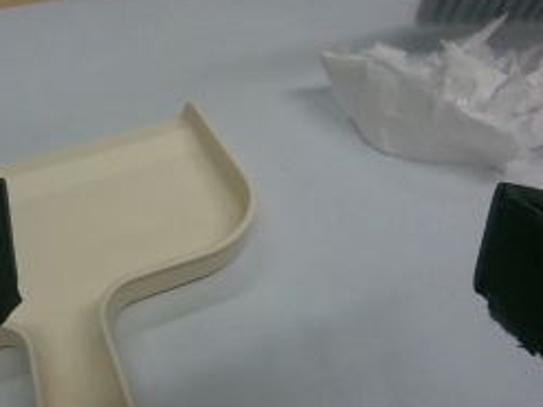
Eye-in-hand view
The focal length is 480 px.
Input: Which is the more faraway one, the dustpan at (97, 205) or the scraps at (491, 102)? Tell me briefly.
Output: The scraps, I'd say.
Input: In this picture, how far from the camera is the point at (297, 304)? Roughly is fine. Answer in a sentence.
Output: It's 19 centimetres away.
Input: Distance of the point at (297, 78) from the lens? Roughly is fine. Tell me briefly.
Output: Estimated at 30 centimetres.
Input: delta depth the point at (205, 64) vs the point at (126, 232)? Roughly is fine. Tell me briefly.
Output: Just about 10 centimetres.
